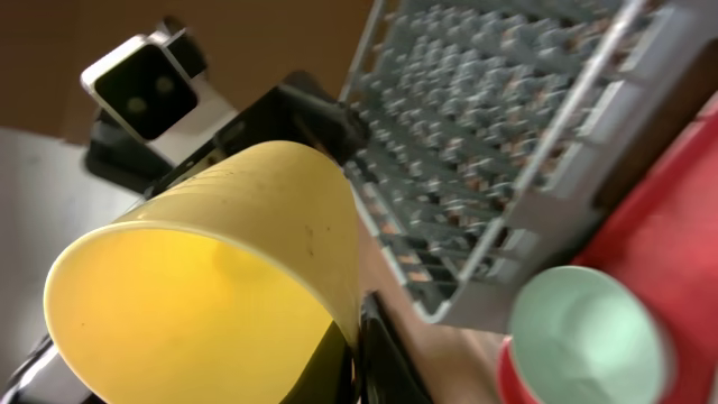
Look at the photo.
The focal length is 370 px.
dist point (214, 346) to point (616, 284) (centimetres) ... 28
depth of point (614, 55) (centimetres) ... 25
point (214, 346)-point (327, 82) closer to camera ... point (214, 346)
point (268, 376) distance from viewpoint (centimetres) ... 12
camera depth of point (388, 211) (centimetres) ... 55
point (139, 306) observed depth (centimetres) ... 11
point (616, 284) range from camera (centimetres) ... 27
